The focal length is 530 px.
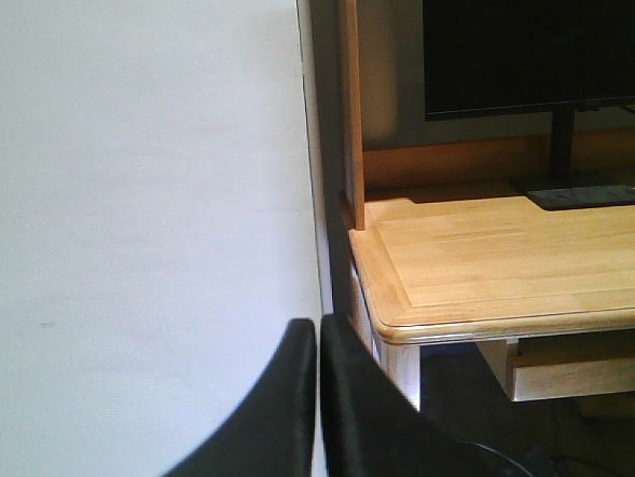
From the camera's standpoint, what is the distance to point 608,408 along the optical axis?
4.815 feet

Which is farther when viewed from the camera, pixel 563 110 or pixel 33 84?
pixel 563 110

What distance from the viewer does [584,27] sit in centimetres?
81.3

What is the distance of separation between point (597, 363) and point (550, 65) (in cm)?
47.5

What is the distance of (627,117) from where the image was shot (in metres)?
1.05

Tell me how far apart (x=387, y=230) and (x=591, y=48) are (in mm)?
422

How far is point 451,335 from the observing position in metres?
0.56

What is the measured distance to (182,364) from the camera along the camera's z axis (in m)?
0.93

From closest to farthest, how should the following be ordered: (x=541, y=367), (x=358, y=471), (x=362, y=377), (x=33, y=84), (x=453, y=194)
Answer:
(x=358, y=471) < (x=362, y=377) < (x=541, y=367) < (x=33, y=84) < (x=453, y=194)

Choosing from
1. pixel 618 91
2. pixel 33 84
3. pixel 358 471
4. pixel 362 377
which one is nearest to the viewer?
pixel 358 471

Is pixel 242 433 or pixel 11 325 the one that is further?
pixel 11 325

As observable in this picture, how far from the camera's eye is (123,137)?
0.78 metres

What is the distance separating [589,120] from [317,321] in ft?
2.16

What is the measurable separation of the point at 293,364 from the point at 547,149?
105.4 centimetres

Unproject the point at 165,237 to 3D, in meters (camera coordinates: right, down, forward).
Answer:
(-0.239, -0.001, 0.842)

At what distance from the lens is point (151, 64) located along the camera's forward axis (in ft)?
2.44

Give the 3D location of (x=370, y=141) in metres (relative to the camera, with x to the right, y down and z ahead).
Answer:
(0.105, -0.191, 1.052)

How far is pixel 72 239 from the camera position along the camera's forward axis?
0.84 meters

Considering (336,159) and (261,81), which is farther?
(336,159)

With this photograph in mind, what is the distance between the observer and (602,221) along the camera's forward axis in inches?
31.23

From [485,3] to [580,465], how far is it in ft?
3.67

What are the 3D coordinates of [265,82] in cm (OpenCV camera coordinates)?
(-7.4, -22.4, 76.1)

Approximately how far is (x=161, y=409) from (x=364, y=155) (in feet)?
1.95
